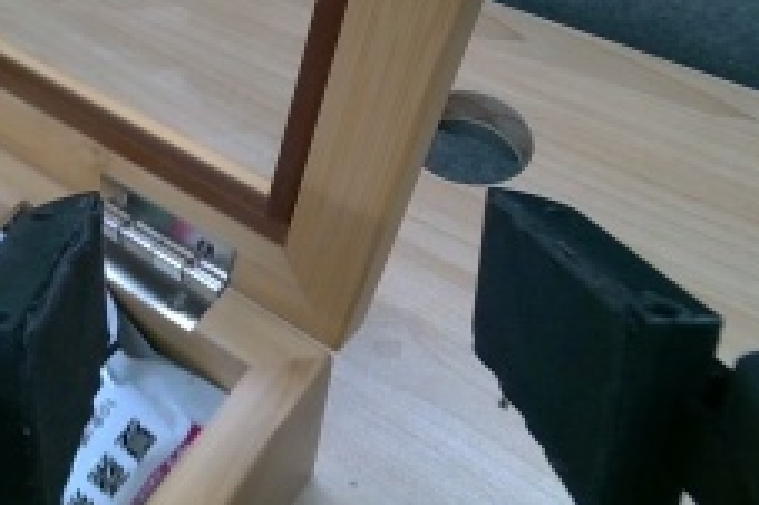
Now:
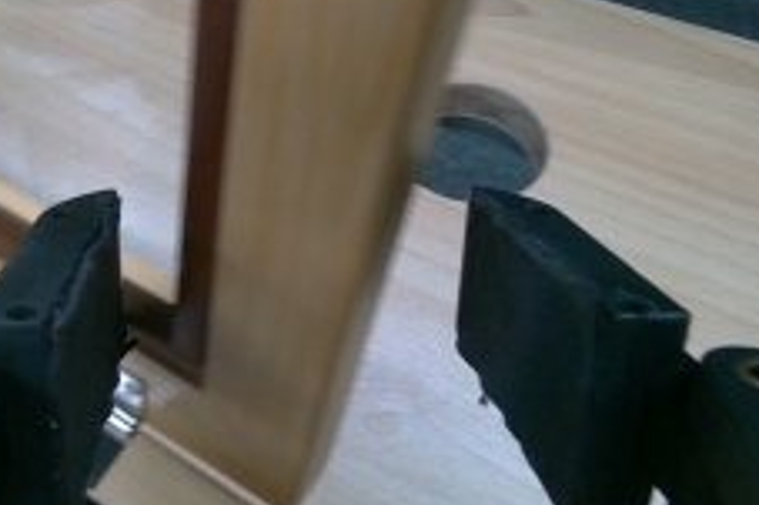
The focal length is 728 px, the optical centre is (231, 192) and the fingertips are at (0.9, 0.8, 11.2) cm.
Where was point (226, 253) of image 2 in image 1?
[308, 172]
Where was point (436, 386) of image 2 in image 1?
[434, 324]
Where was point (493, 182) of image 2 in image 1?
[494, 176]
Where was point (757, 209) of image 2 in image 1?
[700, 203]
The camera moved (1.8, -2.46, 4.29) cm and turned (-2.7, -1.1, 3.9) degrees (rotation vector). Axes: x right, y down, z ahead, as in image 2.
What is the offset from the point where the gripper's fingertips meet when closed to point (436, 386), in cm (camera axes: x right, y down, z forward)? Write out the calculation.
Match in image 1: (434, 324)
Lens distortion: small
Corrected for the turn = (434, 324) rotated by (2.7, 1.1, -3.9) degrees = (455, 275)
Disparity in y = 275 - 386 = -111 px
Pixels from centre = 275 - 192 = 83 px
Depth = (focal length × move down - pixels from centre × move ahead) / disparity = (728 × (-2.46) - 83 × 4.29) / (-111) = (-1790.88 - 356.07) / (-111) = -2146.95 / (-111) = 19.3 cm
Right of the camera = (x - centre x) × depth / focal length = (436 - 231) × 19.3 / 728 = 5.4 cm
Down from the camera = (y - centre y) × depth / focal length = (386 - 192) × 19.3 / 728 = 5.1 cm
Offset = (right, down, depth) - fingertips = (5.4, 5.1, 19.3) - (0.9, 0.8, 11.2) = (4.5, 4.3, 8.1) cm
Between the fingers? no
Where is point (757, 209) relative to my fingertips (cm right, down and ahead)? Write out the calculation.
Match in image 1: (700, 203)
Lens distortion: small
Corrected for the turn = (700, 203) rotated by (2.7, 1.1, -3.9) degrees = (719, 136)
Disparity in y = 136 - 209 = -73 px
Pixels from centre = 136 - 192 = -56 px
Depth = (focal length × move down - pixels from centre × move ahead) / disparity = (728 × (-2.46) - (-56) × 4.29) / (-73) = (-1790.88 - (-240.24)) / (-73) = -1550.64 / (-73) = 21.2 cm
Right of the camera ≈ 15.5 cm
Down from the camera ≈ 0.5 cm
Offset = (right, down, depth) - fingertips = (15.5, 0.5, 21.2) - (0.9, 0.8, 11.2) = (14.6, -0.3, 10.0) cm
Between the fingers? no
